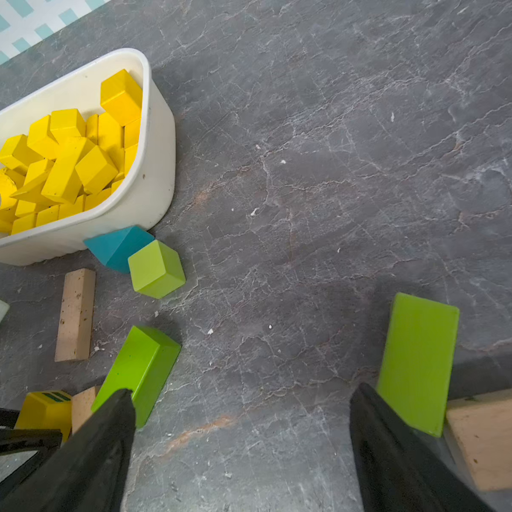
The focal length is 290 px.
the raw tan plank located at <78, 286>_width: 3 cm
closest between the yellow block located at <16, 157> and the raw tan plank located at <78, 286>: the raw tan plank
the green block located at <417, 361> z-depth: 14 cm
